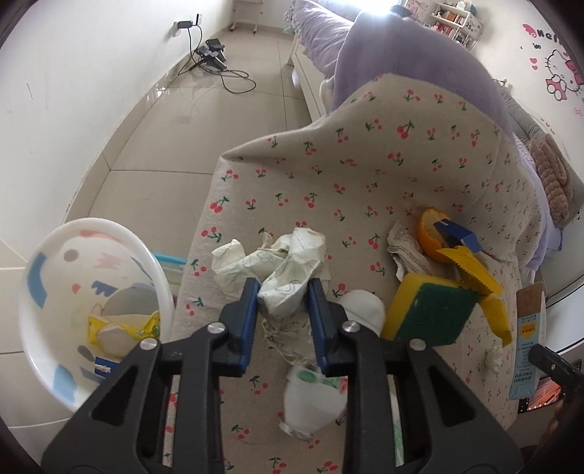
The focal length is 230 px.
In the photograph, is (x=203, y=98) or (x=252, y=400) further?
(x=203, y=98)

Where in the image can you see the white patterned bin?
(55,292)

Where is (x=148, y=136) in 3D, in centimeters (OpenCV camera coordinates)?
(-47.7, -33.1, 64.3)

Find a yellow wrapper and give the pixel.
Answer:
(478, 284)

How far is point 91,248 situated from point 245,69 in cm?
133.6

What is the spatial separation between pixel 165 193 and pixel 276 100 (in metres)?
0.692

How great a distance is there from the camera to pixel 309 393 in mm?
109

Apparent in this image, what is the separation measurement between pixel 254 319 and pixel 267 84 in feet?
4.006

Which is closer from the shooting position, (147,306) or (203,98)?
(147,306)

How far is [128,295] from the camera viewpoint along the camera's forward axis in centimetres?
28.7

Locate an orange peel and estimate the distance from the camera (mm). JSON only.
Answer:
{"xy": [429, 233], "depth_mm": 200}

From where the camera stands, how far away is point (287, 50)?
150.0 cm

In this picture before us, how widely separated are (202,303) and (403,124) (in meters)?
0.220

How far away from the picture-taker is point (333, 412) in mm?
104

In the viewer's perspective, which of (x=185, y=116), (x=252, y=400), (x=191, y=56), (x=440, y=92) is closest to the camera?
(x=252, y=400)

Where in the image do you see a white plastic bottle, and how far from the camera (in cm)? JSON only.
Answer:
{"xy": [314, 394], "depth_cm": 10.8}

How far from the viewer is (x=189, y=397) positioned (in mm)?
45

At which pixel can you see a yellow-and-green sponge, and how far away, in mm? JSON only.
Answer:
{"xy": [427, 314], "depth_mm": 134}

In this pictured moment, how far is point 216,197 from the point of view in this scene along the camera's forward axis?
192mm

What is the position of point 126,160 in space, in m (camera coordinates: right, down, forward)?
(-0.502, -0.220, 0.571)

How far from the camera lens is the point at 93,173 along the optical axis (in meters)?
0.452

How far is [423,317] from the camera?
135mm

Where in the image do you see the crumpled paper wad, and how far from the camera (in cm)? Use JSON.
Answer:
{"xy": [277, 266], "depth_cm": 12.5}
